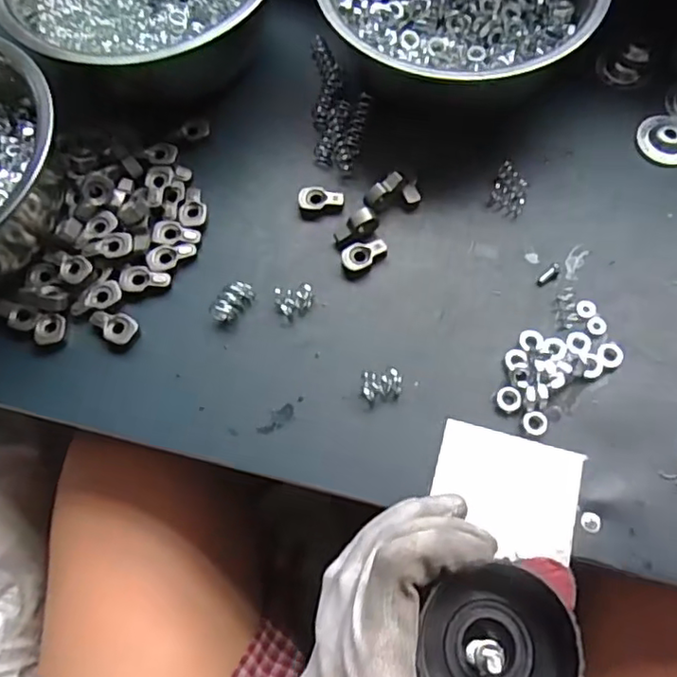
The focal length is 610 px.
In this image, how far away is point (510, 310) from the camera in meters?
0.360

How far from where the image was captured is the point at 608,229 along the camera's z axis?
0.377 metres

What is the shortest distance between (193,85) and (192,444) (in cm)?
24.3

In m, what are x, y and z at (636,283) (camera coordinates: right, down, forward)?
(0.181, -0.033, 0.362)

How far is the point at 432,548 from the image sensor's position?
0.812 feet

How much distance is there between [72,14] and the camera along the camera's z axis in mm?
406

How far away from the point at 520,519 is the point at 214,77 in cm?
34.4

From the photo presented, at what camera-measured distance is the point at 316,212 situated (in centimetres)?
39.4

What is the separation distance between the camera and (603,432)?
330 mm

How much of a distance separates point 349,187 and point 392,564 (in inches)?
9.67

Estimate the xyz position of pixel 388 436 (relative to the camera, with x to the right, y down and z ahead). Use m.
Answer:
(0.028, 0.055, 0.345)

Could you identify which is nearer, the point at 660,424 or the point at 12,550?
the point at 660,424

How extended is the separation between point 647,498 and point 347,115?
11.72 inches

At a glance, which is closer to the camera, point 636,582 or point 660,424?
point 660,424

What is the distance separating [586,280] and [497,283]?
5.4 centimetres

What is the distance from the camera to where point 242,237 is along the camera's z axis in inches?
15.32

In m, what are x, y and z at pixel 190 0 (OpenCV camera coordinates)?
(-0.105, -0.240, 0.431)

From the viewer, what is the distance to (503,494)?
0.323m

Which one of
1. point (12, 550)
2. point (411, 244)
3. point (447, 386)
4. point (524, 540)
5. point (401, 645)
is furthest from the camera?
point (12, 550)

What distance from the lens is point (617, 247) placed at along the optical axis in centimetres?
37.2

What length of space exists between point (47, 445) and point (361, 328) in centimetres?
26.7

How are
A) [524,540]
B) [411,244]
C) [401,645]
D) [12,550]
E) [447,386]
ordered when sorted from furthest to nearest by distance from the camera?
[12,550] → [411,244] → [447,386] → [524,540] → [401,645]

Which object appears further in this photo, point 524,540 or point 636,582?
point 636,582
